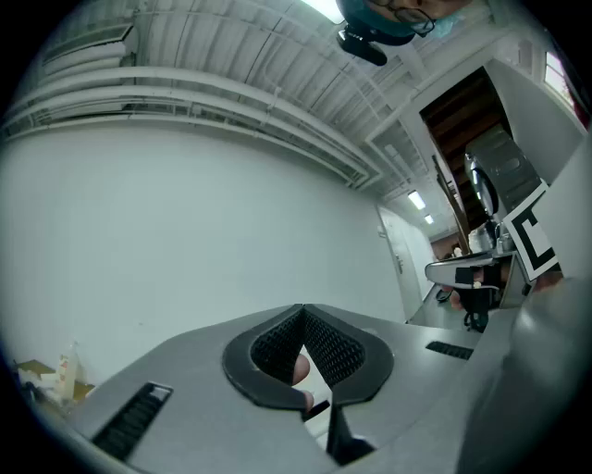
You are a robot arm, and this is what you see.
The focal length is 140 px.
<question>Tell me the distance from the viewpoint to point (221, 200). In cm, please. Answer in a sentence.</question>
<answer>In this image, the depth of point (221, 200) is roughly 88.6 centimetres.</answer>
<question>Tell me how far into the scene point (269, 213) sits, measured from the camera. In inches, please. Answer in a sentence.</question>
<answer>Relative to the camera, point (269, 213) sits at a depth of 42.0 inches.</answer>
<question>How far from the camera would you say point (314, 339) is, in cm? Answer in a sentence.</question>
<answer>From where the picture was taken, point (314, 339) is about 8.9 centimetres away.</answer>
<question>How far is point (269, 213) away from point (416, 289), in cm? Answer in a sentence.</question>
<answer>distance from point (269, 213) to point (416, 289) is roughly 324.8 centimetres</answer>
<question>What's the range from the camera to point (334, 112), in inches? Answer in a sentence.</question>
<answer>Measured from the camera, point (334, 112) is 48.5 inches away.</answer>
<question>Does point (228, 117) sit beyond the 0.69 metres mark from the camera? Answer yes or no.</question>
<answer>yes</answer>
